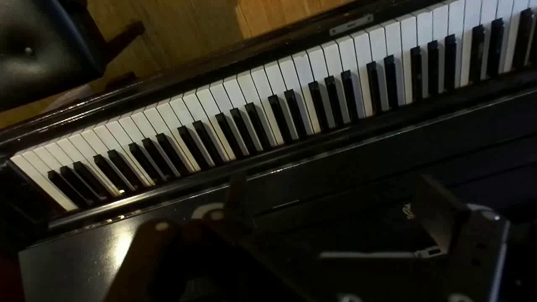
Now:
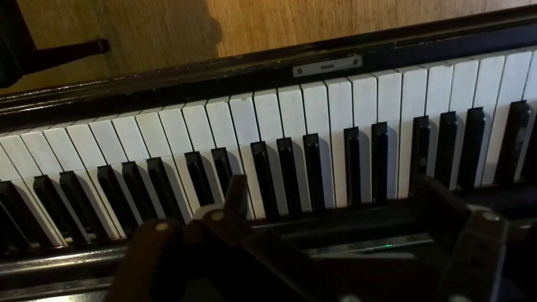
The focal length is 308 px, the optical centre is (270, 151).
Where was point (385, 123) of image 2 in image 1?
[392, 55]
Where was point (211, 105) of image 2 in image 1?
[283, 63]
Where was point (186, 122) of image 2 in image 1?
[267, 77]
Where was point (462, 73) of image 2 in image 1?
[438, 15]
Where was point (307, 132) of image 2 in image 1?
[343, 70]
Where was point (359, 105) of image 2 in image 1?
[374, 47]
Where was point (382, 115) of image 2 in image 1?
[390, 51]
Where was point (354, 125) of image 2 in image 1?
[372, 60]
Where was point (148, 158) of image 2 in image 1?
[245, 104]
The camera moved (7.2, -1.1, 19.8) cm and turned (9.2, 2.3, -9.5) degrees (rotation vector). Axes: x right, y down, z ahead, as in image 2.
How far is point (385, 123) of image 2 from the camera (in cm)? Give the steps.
Match in image 1: (392, 55)
Lens distortion: small
Corrected for the turn = (392, 55) rotated by (-9.2, -2.3, 9.5) degrees = (384, 127)
Parallax in y = 127 - 123 = 4 px, too small to triangulate
Estimated depth: about 30.8 cm
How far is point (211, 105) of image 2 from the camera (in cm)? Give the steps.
Match in image 1: (283, 63)
Lens distortion: small
Corrected for the turn = (283, 63) rotated by (-9.2, -2.3, 9.5) degrees = (280, 117)
Parallax in x = 280 - 211 = 69 px
Pixels from centre = 280 - 270 = 10 px
Depth = (focal length * move right - pixels from centre * move ahead) / parallax = (308 * 7.2 - 10 * 19.8) / 69 = (2217.6 - 198) / 69 = 2019.6 / 69 = 29.3 cm
